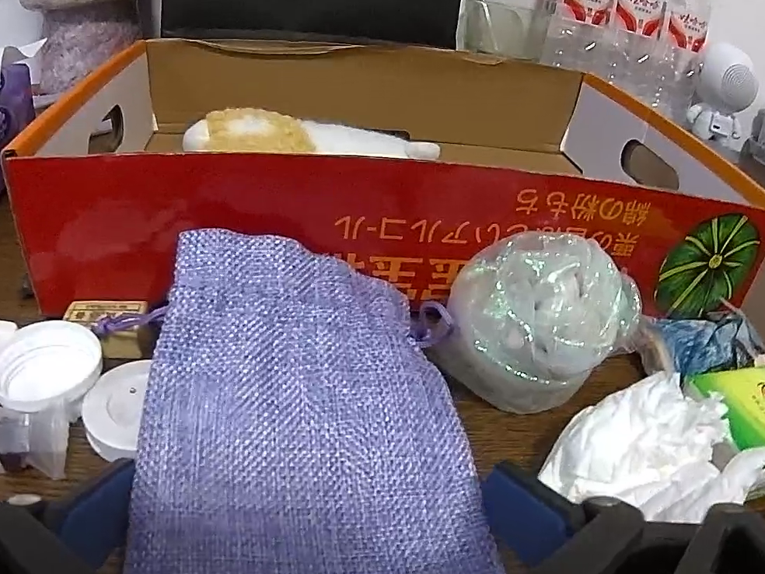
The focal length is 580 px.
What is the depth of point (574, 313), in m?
0.166
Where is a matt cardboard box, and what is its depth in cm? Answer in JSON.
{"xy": [551, 149], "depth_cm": 41.9}
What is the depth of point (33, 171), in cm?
18.0
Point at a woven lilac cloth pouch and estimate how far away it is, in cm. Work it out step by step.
Location: (305, 472)
Edges: (141, 428), (473, 463)
Size in pixels = sqrt((473 - 141)^2 + (463 - 428)^2) = 334 px
Physical size: about 9.4 cm
Distance from the camera = focal length * physical size / size in pixels = 580 * 9.4 / 334 = 16.3 cm
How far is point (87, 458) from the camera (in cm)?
16.6
